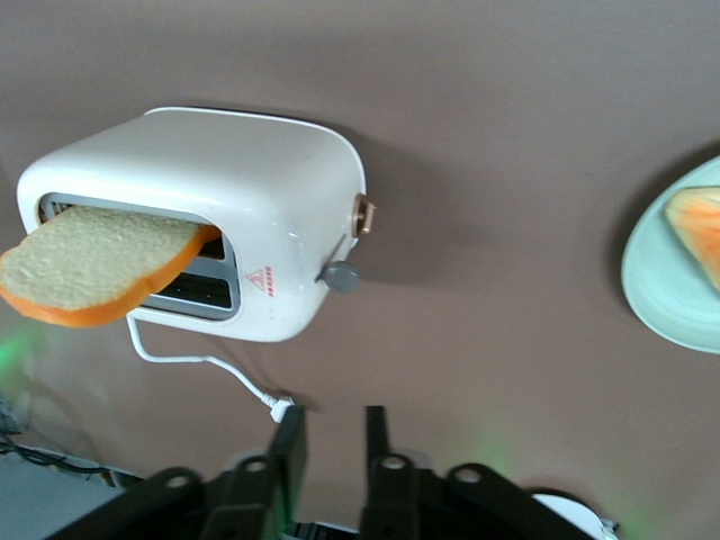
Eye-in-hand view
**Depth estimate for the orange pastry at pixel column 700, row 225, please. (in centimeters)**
Approximately 33.0 cm

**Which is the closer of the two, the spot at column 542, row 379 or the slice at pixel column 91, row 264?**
The slice at pixel column 91, row 264

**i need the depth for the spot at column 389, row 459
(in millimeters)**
Approximately 109 mm

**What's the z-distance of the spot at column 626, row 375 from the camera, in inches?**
Approximately 18.1 in

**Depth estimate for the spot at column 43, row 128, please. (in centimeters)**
Approximately 45.5 cm

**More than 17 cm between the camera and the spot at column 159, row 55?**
Yes

